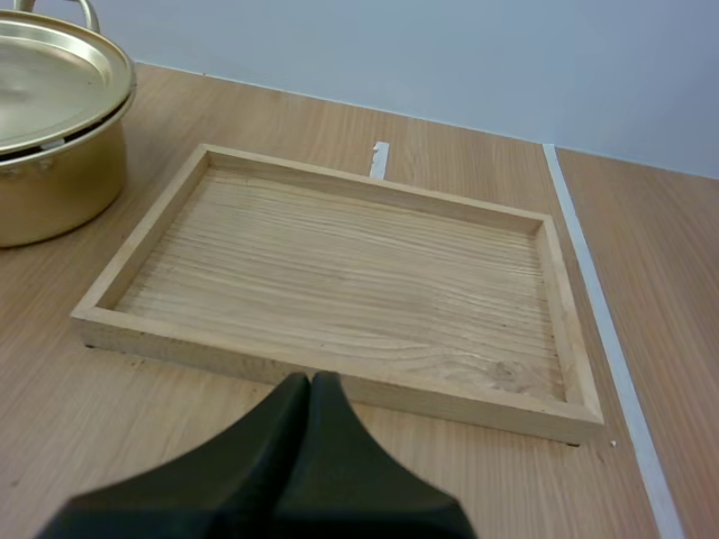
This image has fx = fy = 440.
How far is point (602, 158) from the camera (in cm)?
43.7
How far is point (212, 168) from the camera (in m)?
0.319
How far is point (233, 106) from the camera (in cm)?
40.2
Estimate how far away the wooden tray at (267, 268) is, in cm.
24.9
